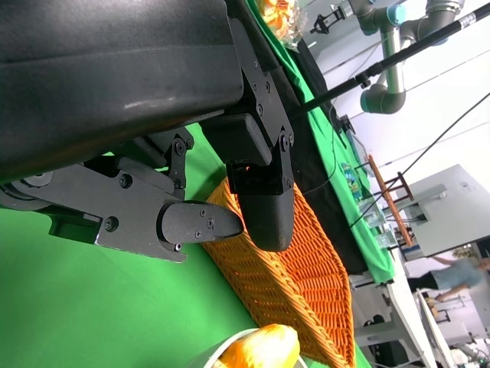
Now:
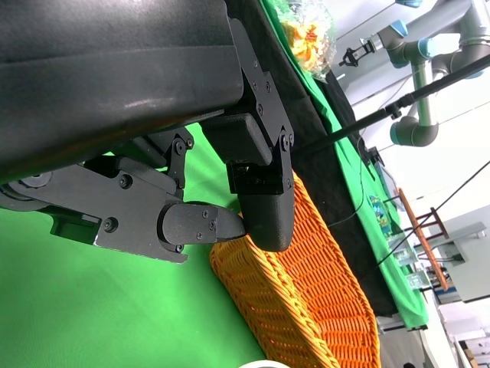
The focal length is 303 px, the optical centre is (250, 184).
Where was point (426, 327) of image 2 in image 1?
[392, 281]
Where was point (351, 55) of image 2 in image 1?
[321, 22]
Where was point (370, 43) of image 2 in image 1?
[341, 9]
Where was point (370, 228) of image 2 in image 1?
[342, 194]
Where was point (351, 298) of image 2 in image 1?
[325, 259]
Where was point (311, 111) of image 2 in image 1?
[284, 81]
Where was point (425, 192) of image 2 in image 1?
[392, 157]
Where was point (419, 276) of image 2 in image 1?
[387, 236]
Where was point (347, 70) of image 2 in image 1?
[319, 38]
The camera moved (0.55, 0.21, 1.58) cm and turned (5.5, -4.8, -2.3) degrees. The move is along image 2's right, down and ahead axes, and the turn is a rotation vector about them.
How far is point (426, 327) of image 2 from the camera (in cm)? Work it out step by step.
In image 1: (392, 281)
Lens distortion: small
With the camera's turn undone = (392, 281) rotated by (-5.5, 4.8, 2.3) degrees = (426, 326)
Disparity in y = 326 − 327 = -1 px, too small to triangulate
Depth by eye ≈ 93.8 cm
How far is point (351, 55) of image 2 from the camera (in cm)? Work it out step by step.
In image 1: (321, 22)
Lens distortion: small
With the camera's turn undone = (321, 22) rotated by (-5.5, 4.8, 2.3) degrees = (350, 58)
Disparity in y = 58 − 55 = 3 px, too small to triangulate
Depth by eye ≈ 119.7 cm
